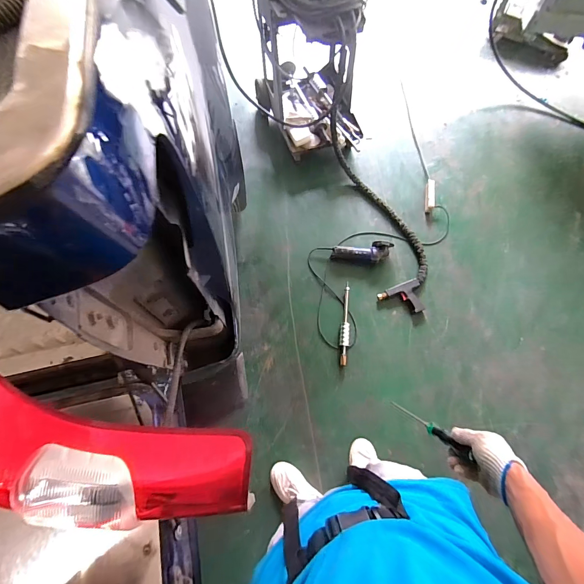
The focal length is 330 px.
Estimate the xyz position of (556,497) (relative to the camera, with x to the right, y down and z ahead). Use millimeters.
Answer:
(981, 757, 1236)

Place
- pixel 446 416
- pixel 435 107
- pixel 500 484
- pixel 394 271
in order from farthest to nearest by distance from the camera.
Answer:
1. pixel 435 107
2. pixel 394 271
3. pixel 446 416
4. pixel 500 484

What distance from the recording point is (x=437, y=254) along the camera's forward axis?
1614 mm

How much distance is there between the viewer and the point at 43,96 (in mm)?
234

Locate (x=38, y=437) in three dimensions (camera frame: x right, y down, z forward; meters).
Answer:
(-0.345, 0.197, 0.467)

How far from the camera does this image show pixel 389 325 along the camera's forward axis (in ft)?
4.87

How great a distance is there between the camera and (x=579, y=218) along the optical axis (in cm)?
169.6

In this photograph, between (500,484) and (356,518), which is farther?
(500,484)

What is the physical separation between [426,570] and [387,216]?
1.55m

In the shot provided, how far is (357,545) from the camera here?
1.141 feet

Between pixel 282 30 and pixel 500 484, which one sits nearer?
pixel 500 484

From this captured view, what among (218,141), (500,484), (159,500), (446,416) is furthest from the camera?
(446,416)

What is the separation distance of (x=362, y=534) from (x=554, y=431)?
4.623 ft

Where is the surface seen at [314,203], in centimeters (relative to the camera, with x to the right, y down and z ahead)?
(12.1, -47.6, 173.2)

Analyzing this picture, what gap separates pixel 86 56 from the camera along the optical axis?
0.25 metres

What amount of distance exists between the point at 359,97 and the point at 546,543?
2.29 metres

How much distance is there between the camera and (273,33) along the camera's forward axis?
1.43 m

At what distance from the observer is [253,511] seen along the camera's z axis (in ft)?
3.98

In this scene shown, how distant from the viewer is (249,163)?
183.6 cm

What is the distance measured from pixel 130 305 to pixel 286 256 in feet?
3.83

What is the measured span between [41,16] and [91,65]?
67 millimetres

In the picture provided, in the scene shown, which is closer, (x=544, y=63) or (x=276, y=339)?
(x=276, y=339)

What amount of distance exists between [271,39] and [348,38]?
0.40 m
